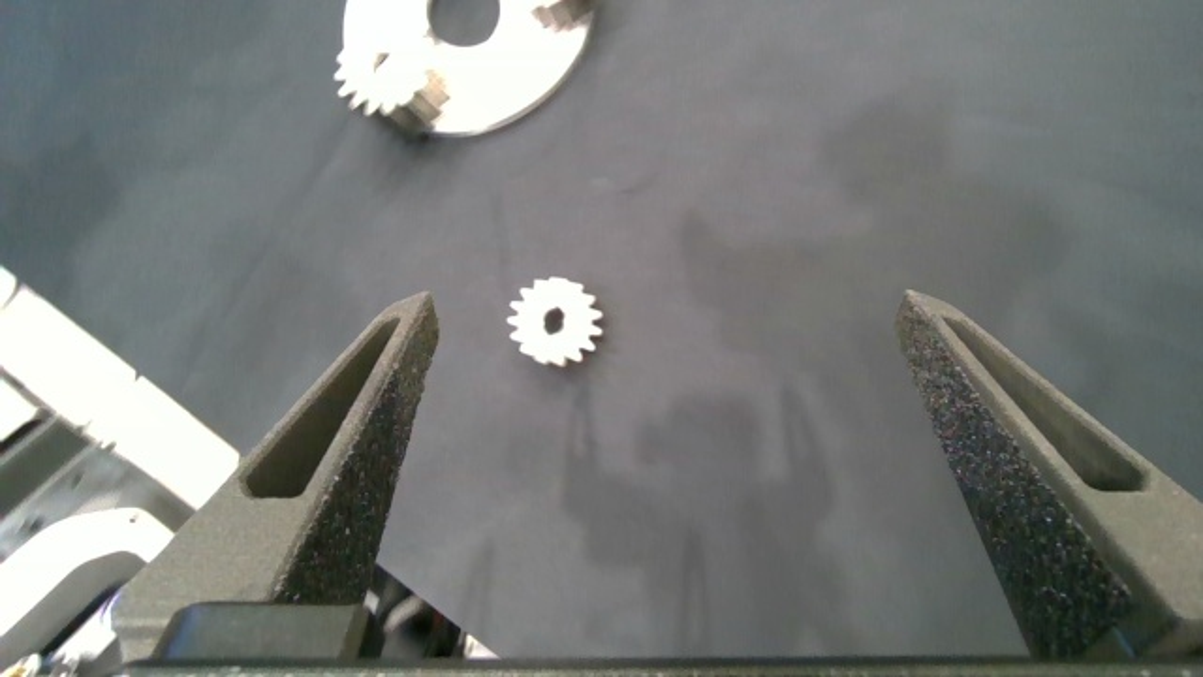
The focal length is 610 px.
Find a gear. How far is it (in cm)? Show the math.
Location: (553, 320)
Opposite edges: (515, 312), (599, 333)
Apparent size = √((599 - 515)² + (333 - 312)²) = 87 px
Actual size ≈ 4.1 cm
Distance from the camera = focal length · actual size / apparent size = 610 · 4.1 / 87 = 28.7 cm
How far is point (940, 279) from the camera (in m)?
0.28
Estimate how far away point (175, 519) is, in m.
0.33
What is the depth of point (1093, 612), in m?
0.07
